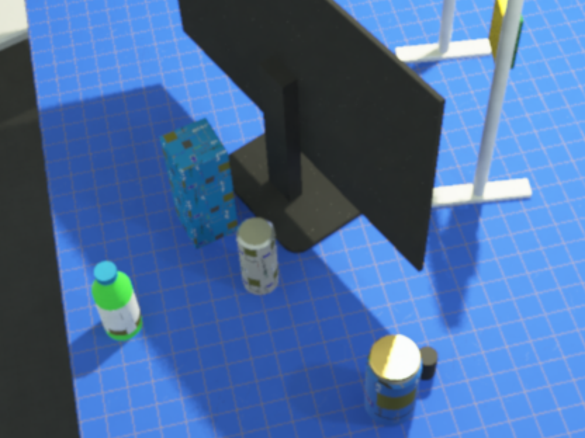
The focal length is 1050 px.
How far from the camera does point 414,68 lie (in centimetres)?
178.4

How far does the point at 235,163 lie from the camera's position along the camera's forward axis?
1.671m

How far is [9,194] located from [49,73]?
2.741ft

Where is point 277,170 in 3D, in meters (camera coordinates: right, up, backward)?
(-0.022, 0.074, -1.594)

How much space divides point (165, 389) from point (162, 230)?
26.6 cm

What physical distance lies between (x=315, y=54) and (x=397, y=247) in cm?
29.8

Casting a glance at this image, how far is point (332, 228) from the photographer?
1597 mm

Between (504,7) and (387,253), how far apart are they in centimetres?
41.8

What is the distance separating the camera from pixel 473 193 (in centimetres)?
161.9

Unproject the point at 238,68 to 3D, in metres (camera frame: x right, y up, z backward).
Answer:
(-0.081, 0.227, -1.575)

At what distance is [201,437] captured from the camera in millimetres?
1428

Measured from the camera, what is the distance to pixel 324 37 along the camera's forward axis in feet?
4.192

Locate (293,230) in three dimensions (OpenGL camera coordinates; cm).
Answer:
(0.1, -1.8, -159.7)

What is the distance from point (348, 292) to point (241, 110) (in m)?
0.390

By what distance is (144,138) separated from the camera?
5.640 ft

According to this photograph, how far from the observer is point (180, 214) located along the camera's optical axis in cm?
158.9

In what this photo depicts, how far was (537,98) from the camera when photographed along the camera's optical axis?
1.737 metres
